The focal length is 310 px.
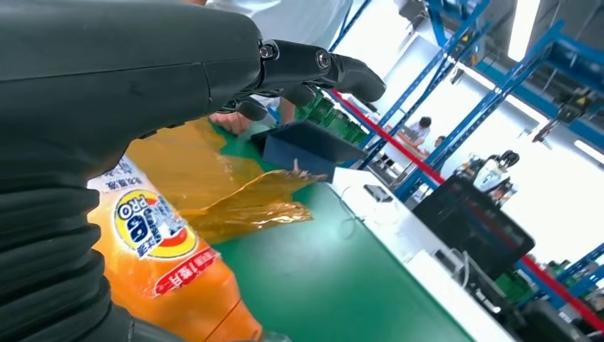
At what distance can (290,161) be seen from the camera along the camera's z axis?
2.419 ft
